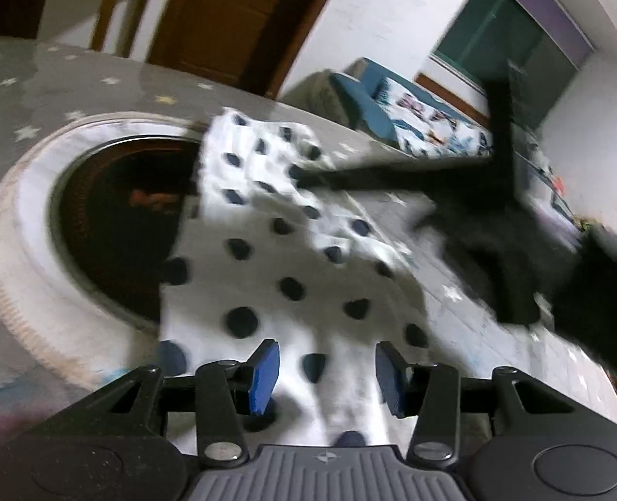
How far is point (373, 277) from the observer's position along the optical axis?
27.9cm

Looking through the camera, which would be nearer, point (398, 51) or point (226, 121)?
point (226, 121)

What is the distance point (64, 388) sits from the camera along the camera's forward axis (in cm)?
13.2

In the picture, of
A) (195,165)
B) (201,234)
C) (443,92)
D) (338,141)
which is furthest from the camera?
(443,92)

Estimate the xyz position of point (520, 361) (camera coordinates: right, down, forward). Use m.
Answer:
(0.221, 0.117, 0.316)

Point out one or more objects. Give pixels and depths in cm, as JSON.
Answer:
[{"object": "star-patterned counter", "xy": [83, 81], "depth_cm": 35.0}, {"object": "round black insert", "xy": [117, 221], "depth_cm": 23.1}, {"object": "polka-dot garment", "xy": [288, 270], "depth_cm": 25.5}]

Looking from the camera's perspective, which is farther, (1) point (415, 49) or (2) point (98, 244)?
(1) point (415, 49)

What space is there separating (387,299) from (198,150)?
236 mm

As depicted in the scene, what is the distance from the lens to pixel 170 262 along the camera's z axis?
0.213 m

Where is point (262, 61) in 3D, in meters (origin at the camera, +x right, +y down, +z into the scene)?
(-0.319, -1.258, 2.152)

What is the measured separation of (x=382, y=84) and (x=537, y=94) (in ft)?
7.233

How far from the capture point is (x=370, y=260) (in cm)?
29.4

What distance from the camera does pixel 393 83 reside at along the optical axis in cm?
197.6

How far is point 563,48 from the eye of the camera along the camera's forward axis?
2521mm

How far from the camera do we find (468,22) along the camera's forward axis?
95.39 inches

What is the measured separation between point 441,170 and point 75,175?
27.0cm

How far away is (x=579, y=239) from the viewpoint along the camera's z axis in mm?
204

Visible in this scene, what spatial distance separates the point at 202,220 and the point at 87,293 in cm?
10.0
